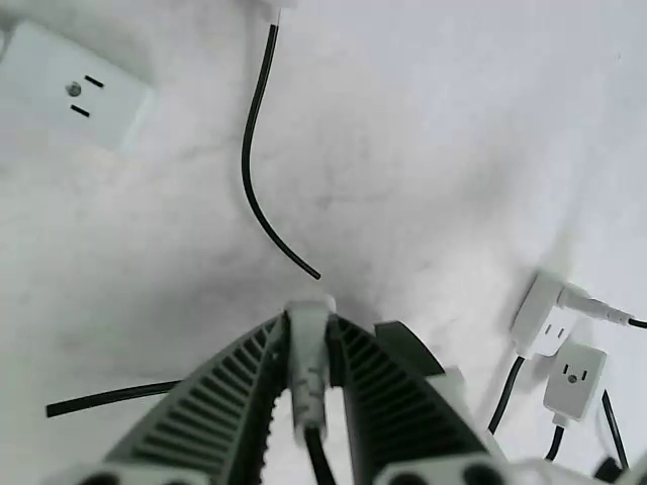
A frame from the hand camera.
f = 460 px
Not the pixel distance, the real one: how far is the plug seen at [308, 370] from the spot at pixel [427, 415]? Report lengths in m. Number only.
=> 0.033
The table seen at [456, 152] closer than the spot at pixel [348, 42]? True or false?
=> False.
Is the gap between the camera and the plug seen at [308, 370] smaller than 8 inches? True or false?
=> True.
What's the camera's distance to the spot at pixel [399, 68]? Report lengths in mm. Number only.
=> 212
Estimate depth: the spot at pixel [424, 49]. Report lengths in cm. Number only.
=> 21.2
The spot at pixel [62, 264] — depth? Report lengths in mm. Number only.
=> 203
